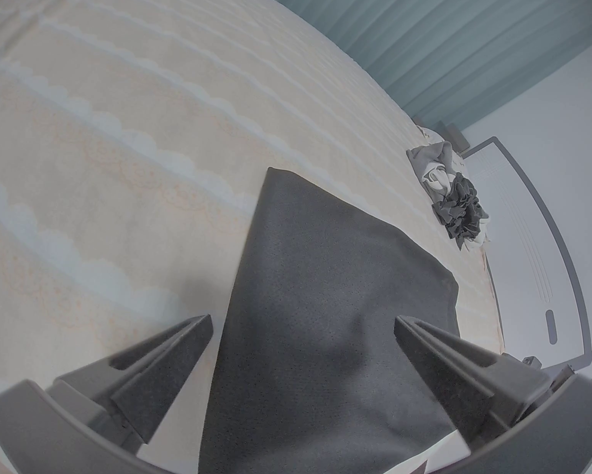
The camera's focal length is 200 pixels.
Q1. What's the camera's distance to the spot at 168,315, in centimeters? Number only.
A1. 8.0

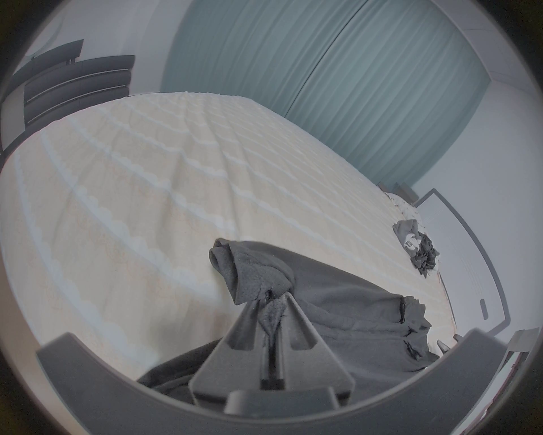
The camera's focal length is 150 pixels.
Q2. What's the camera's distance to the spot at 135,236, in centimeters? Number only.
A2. 11.3

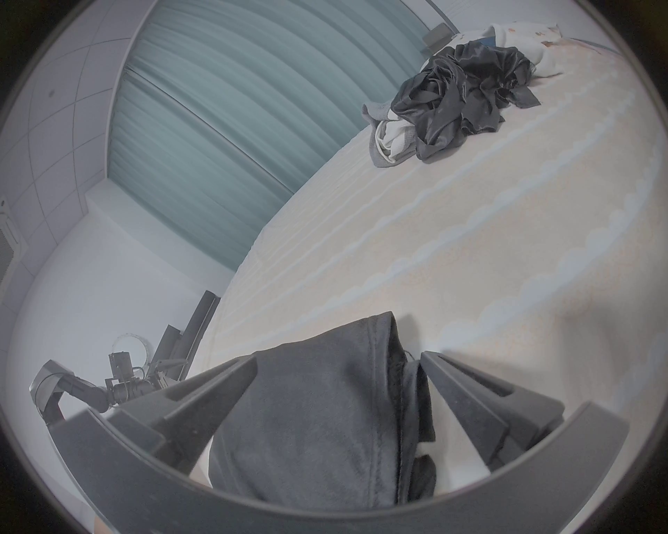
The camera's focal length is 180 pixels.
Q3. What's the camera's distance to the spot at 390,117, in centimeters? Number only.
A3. 24.0

